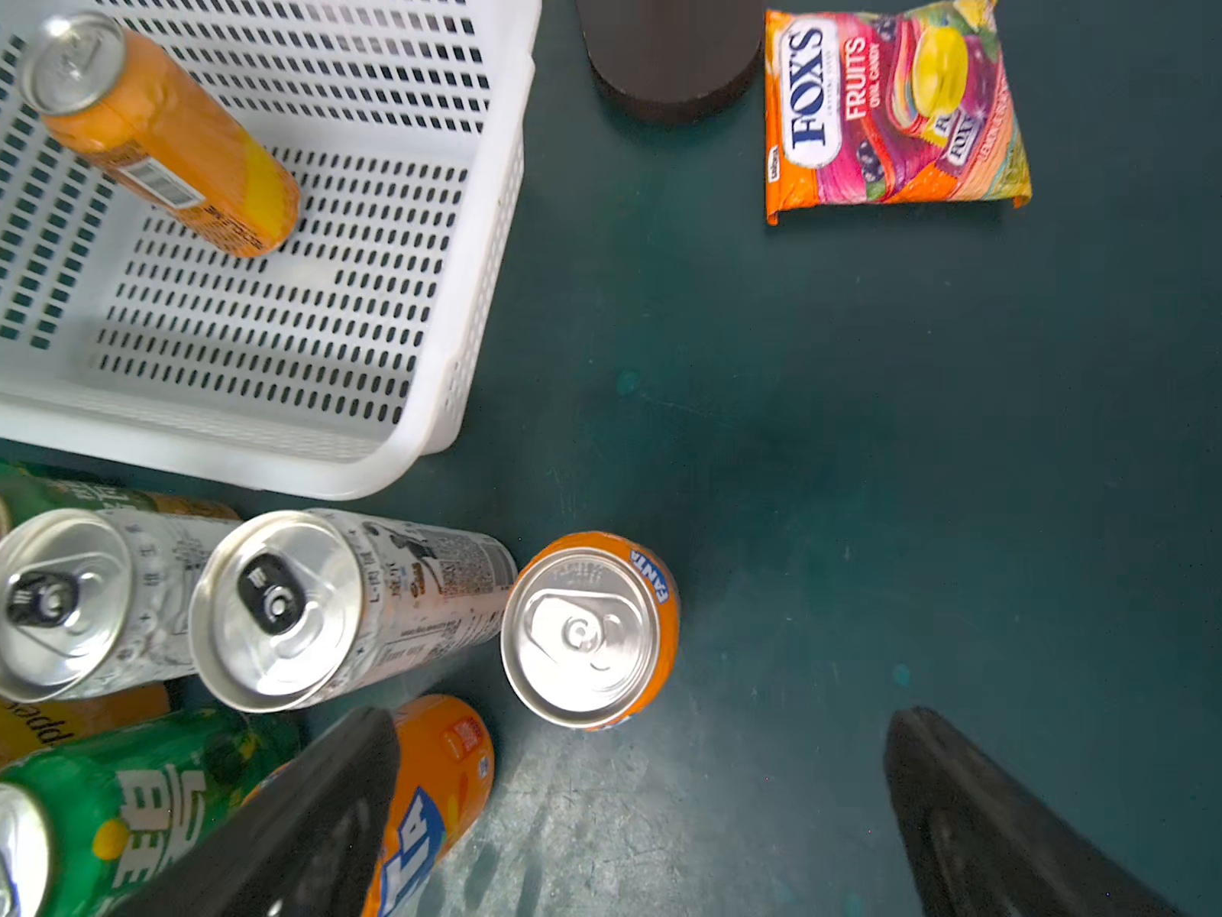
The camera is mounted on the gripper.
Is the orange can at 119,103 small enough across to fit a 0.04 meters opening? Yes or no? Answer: No.
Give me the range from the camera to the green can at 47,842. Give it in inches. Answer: 6.9 inches.
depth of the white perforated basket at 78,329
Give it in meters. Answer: 0.340 meters.
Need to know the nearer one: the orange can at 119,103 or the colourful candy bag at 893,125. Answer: The orange can.
